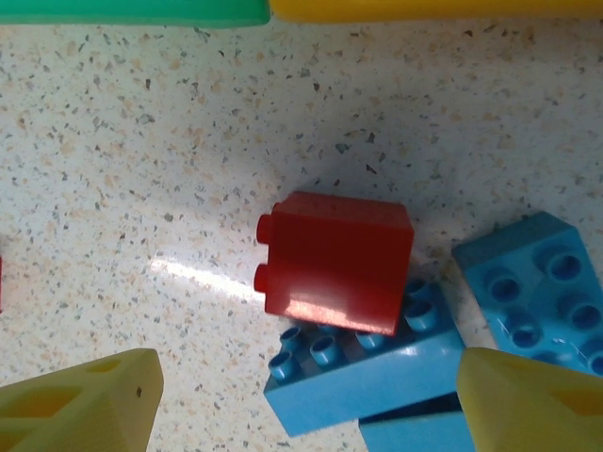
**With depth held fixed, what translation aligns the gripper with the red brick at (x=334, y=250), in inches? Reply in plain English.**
You point straight at the red brick at (x=334, y=250) after moving 0.3 inches right and 0.9 inches up.

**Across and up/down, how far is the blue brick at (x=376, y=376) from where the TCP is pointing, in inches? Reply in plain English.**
Getting the TCP in line with the blue brick at (x=376, y=376) takes 0.8 inches right and 0.6 inches down.

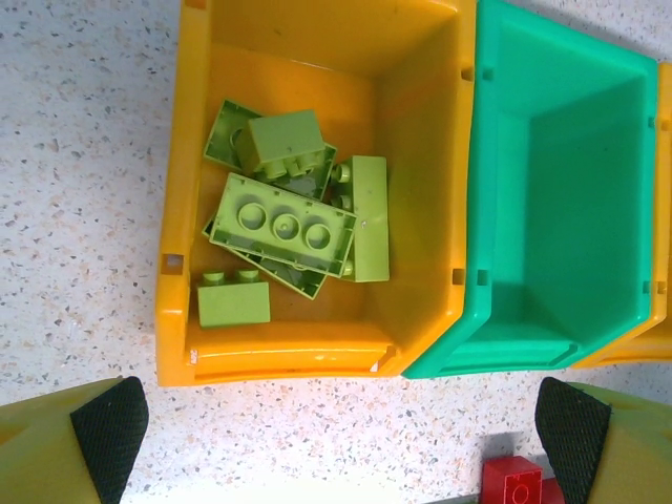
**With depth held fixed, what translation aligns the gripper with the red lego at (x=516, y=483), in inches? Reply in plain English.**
You point straight at the red lego at (x=516, y=483) after moving 4.5 inches right and 7.2 inches down.

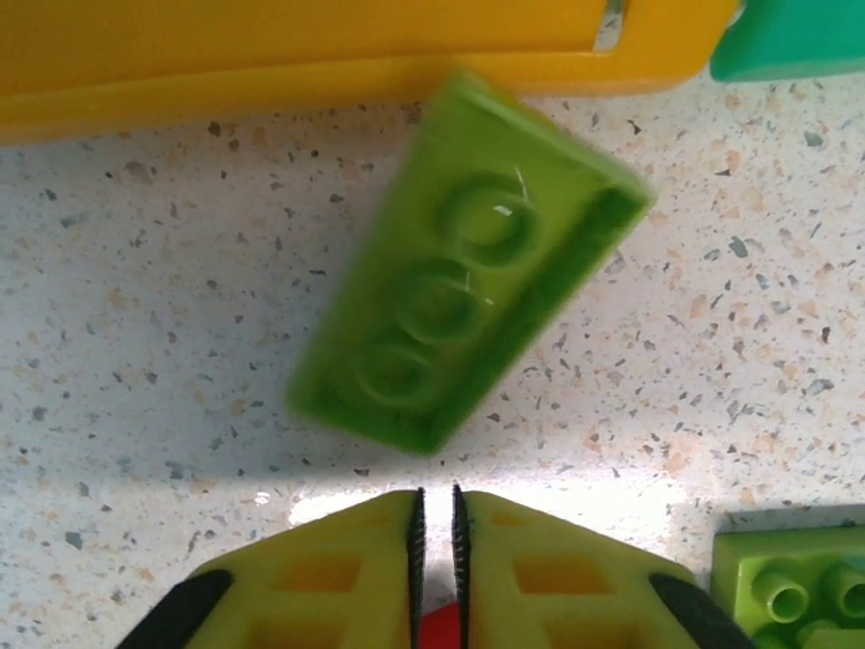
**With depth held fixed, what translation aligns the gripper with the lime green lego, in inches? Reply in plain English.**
You point straight at the lime green lego after moving 0.2 inches right and 1.7 inches up.

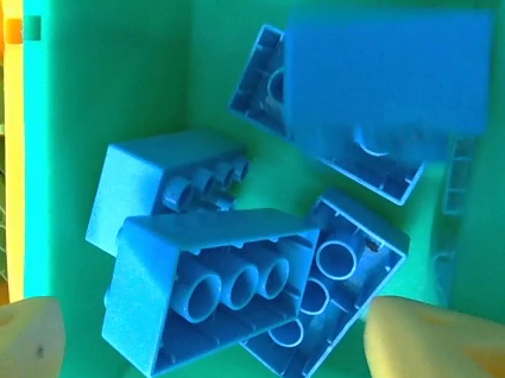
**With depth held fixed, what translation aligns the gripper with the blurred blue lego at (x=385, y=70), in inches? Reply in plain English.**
You point straight at the blurred blue lego at (x=385, y=70) after moving 1.1 inches right and 1.9 inches up.

